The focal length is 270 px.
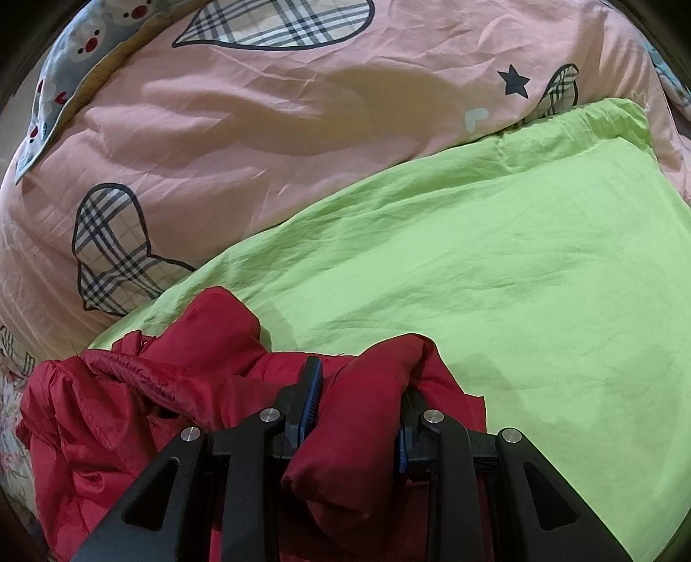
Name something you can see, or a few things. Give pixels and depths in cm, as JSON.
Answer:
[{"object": "big pink duvet", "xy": [268, 143], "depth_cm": 19.9}]

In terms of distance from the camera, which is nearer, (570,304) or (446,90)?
(570,304)

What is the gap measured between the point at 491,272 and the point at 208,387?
18.9 cm

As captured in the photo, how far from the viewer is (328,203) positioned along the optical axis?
0.746ft

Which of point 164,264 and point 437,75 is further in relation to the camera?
point 164,264

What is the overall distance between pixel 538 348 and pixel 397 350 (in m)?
0.090

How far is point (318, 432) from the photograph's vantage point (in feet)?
0.234

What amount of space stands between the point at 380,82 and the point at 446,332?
208mm

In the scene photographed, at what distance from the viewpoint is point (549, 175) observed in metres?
0.188

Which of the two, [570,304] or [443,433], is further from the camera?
[570,304]

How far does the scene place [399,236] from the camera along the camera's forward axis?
21.0 cm

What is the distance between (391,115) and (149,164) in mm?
226

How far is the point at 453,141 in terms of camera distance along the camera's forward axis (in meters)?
0.217

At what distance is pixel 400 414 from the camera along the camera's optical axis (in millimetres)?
83

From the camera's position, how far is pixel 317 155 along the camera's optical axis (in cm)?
21.8

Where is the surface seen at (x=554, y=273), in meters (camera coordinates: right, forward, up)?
(0.140, 0.142, 0.014)

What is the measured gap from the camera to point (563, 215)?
6.30 inches

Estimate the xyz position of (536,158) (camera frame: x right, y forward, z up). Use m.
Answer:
(0.197, 0.202, 0.143)
